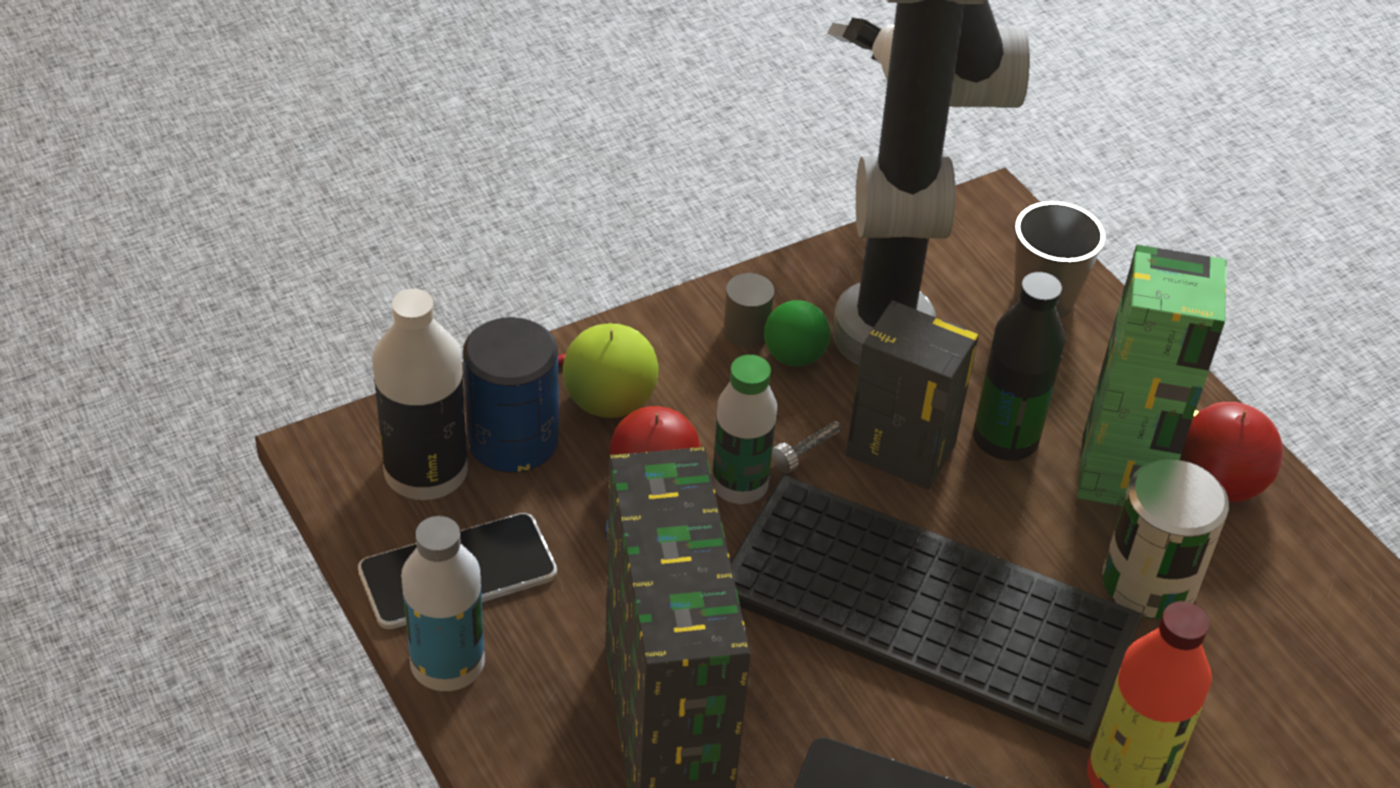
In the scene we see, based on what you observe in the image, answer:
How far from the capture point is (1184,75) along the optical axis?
2999mm

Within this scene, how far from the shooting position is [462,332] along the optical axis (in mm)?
2553

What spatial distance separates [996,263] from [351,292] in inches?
42.21

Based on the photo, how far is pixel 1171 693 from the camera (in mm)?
1316

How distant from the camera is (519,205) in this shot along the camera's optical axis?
2.726 metres

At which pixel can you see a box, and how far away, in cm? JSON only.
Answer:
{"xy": [673, 623], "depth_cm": 123.9}

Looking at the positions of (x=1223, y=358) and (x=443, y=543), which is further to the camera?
(x=1223, y=358)

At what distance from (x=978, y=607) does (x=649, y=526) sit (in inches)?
13.22

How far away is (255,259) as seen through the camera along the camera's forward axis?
2.627m

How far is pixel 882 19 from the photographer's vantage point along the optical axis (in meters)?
3.060

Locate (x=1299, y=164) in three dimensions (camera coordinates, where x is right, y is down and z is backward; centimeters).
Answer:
(86.3, -33.0, -286.7)

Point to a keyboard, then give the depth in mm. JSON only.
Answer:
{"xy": [934, 609], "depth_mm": 1507}

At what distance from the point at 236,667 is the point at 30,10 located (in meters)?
1.276

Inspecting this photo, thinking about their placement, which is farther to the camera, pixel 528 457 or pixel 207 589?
pixel 207 589

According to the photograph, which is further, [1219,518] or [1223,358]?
[1223,358]

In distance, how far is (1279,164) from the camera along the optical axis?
9.398 ft

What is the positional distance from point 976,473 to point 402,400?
1.547 ft

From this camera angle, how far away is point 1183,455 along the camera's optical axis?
1597mm

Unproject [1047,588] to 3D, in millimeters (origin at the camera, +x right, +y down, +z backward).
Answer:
(266, 149, -1526)
